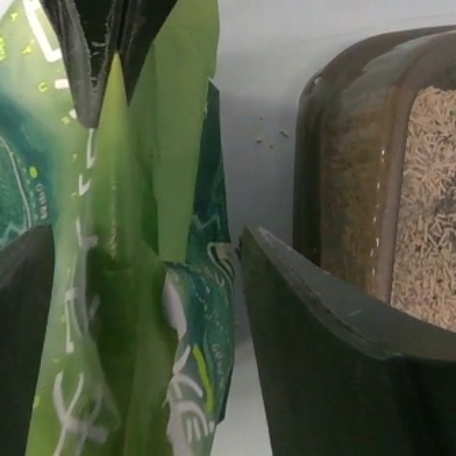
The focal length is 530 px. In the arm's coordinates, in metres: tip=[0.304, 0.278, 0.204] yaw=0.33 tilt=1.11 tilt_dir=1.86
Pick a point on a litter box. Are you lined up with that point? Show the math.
Litter box: pixel (438, 136)
Going straight down, the gripper lands at: (129, 270)
Error right in the image ~ 0.201 m
Error up in the image ~ 0.083 m
Image right, in the arm's axes = (cos(yaw), sin(yaw)) = (cos(0.33), sin(0.33)) = (0.946, 0.324)
Image up, in the arm's axes = (-sin(yaw), cos(yaw)) = (-0.324, 0.946)
Move = error right * image right + error up * image up = 0.201 * (0.946, 0.324) + 0.083 * (-0.324, 0.946) = (0.163, 0.144) m
New position = tip + move = (0.304, 0.278) + (0.163, 0.144) = (0.467, 0.422) m
Length of the move = sqrt(0.163**2 + 0.144**2) = 0.217 m
Lined up (within 0.02 m)? 0.217 >= 0.02, so no
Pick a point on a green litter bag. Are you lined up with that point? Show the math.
Green litter bag: pixel (121, 413)
Going straight down, the gripper lands at: (129, 270)
Error right in the image ~ -0.006 m
Error up in the image ~ -0.052 m
Image right, in the arm's axes = (cos(yaw), sin(yaw)) = (cos(0.33), sin(0.33)) = (0.946, 0.324)
Image up, in the arm's axes = (-sin(yaw), cos(yaw)) = (-0.324, 0.946)
Move = error right * image right + error up * image up = -0.006 * (0.946, 0.324) + (-0.052) * (-0.324, 0.946) = (0.011, -0.051) m
New position = tip + move = (0.304, 0.278) + (0.011, -0.051) = (0.315, 0.227) m
Length of the move = sqrt(0.011**2 + (-0.051)**2) = 0.052 m
Lined up (within 0.02 m)? 0.052 >= 0.02, so no
